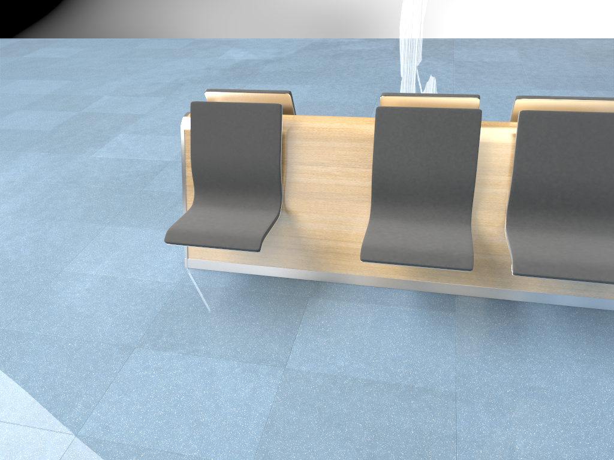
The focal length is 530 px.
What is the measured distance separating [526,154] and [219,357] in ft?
5.55

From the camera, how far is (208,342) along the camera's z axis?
2.54 m

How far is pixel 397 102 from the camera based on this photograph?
272 cm

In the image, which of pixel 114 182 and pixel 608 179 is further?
pixel 114 182

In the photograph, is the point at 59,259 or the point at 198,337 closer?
the point at 198,337

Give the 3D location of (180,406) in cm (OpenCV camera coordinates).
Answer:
(-53, 74, 223)

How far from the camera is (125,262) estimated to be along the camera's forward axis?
3.13m

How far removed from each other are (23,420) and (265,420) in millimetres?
1013

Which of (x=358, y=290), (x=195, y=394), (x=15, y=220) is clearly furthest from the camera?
(x=15, y=220)

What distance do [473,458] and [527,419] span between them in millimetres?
298

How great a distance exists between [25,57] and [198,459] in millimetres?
7304

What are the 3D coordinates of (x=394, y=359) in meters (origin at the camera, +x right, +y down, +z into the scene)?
(0.39, 0.58, 2.38)

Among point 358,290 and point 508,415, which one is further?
point 358,290

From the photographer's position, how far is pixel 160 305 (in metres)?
2.78

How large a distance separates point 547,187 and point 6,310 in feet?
9.18

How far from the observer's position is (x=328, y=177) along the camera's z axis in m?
2.75

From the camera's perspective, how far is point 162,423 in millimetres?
2160

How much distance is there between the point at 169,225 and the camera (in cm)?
345

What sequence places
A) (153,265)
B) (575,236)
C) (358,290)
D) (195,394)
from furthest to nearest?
(153,265) > (358,290) > (575,236) > (195,394)

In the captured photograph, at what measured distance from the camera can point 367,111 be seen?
4983 millimetres

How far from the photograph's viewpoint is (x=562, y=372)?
7.45ft

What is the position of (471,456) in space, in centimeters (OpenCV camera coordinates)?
(61, 84, 196)

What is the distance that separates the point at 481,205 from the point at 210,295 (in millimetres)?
1466
